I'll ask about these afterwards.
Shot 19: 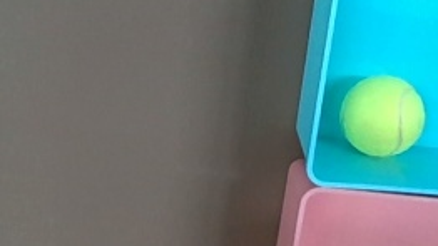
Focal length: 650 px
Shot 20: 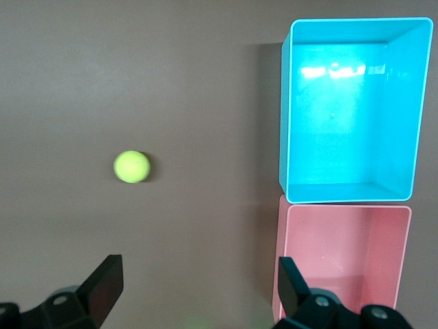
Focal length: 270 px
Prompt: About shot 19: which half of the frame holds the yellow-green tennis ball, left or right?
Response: right

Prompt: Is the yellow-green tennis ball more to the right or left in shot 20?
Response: left

